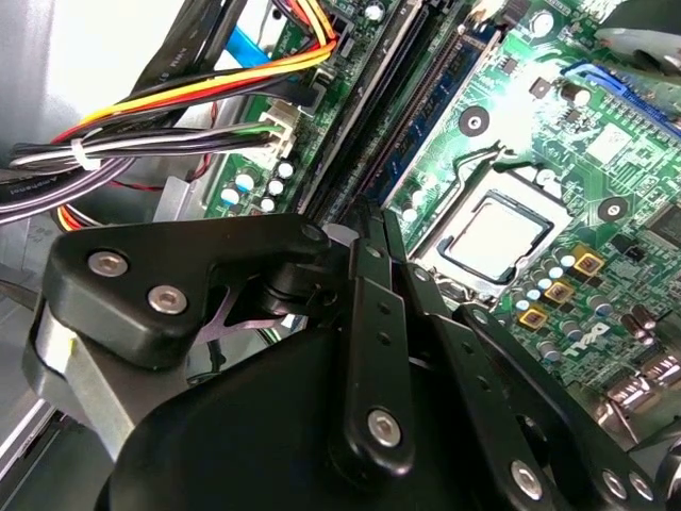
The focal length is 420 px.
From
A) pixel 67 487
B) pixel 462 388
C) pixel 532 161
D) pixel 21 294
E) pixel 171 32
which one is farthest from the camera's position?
pixel 67 487

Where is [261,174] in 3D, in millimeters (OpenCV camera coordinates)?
(-33, -33, 181)

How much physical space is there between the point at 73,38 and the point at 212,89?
106mm

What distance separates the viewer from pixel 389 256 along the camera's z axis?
0.419 feet

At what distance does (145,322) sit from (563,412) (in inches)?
3.52

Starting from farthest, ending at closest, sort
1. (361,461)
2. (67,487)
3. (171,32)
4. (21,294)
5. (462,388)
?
1. (67,487)
2. (21,294)
3. (171,32)
4. (462,388)
5. (361,461)

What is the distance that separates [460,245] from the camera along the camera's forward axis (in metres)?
0.191

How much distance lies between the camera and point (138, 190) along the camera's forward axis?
206mm

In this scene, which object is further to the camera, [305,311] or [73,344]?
[305,311]

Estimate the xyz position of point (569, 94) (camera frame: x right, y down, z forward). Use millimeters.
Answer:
(87, -60, 158)

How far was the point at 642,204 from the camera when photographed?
0.595 ft

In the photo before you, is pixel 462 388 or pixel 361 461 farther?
pixel 462 388

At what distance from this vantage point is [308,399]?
7.2cm

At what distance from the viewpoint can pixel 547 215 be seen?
18.1cm

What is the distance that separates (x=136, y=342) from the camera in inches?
2.73

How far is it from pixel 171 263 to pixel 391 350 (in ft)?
0.152

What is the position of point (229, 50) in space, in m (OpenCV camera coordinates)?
(-0.032, -0.059, 0.123)

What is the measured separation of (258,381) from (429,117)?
13.0 cm

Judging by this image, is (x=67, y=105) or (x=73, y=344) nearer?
(x=73, y=344)

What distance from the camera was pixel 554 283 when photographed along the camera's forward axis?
197 millimetres

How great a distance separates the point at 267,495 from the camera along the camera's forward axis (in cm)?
5.5

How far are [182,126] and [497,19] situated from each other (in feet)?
0.435

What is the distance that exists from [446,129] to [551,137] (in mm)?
43
